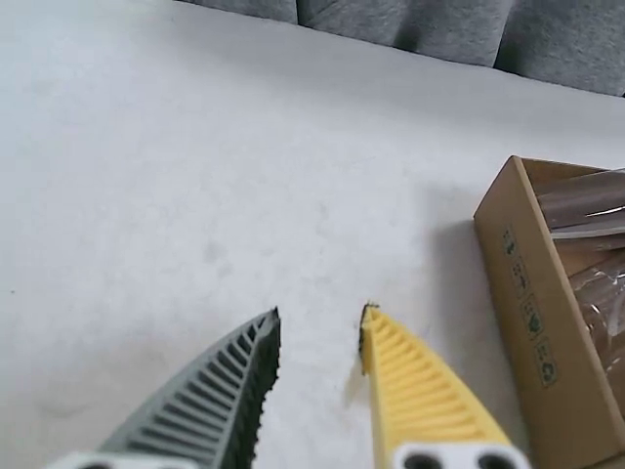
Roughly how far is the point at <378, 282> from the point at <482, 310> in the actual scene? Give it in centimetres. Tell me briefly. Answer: ~5.6 centimetres
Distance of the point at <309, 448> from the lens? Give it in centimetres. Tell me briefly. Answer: Looks like 17.4 centimetres.
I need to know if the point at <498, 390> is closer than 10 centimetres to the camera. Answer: no
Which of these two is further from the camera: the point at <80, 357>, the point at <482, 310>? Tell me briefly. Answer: The point at <482, 310> is farther.
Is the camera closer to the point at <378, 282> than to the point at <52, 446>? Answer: no
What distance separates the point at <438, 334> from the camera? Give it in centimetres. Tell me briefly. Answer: The depth is 21.3 centimetres.
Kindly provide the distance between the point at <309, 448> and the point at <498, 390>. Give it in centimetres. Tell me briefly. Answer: roughly 9.1 centimetres
